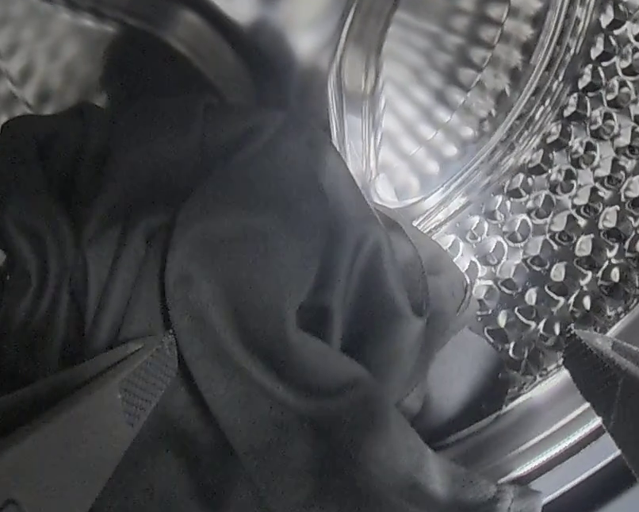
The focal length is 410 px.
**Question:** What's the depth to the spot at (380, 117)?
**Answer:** Around 25.1 cm

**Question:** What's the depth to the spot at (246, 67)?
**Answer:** Around 20.2 cm

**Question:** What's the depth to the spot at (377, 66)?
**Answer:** Around 22.0 cm

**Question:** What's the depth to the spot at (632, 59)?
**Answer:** Around 19.8 cm

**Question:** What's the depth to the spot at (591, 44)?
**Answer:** Around 22.1 cm

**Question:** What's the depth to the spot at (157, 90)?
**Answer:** Around 20.7 cm

